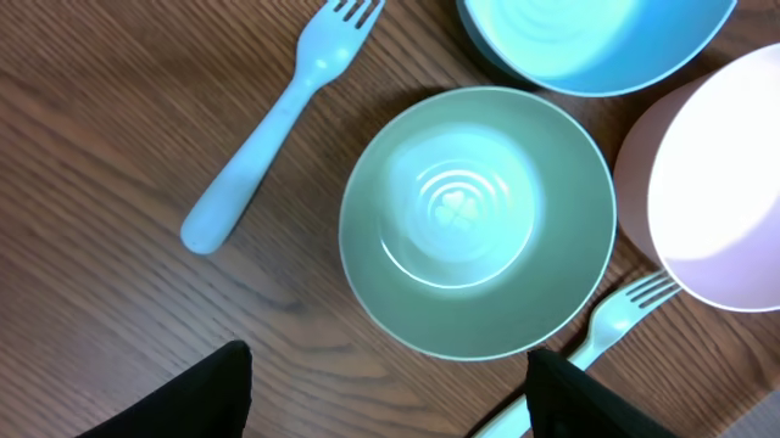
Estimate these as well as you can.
Which of the pale blue fork at pixel (274, 134) or the teal fork at pixel (609, 329) would a wiper moving downward from the image's top border reach sooner?
the pale blue fork
Turning the camera which way, right or left, would fail to move the blue bowl at pixel (599, 44) toward the centre of the frame?
left
With pixel x increasing to the right, is the image centre's x minus the white bowl at pixel (719, 183)'s x-coordinate positive or negative?
negative
